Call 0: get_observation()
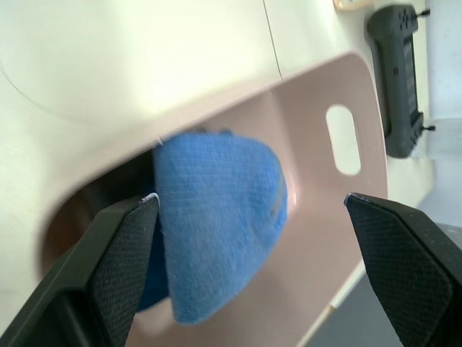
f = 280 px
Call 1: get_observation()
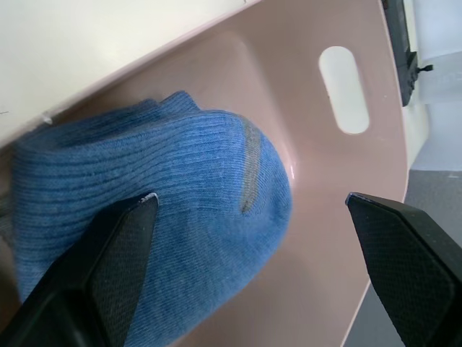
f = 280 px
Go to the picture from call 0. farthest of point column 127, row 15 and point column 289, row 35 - point column 289, row 35
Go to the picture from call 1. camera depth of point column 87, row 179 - 3.1 in
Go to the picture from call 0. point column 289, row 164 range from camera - 11.6 in
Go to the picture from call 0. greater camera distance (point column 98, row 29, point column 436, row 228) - point column 98, row 29
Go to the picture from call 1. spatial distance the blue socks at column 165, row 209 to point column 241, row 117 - 2.2 in
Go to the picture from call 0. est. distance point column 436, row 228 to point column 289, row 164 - 8.9 in
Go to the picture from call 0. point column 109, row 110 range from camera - 7.2 in
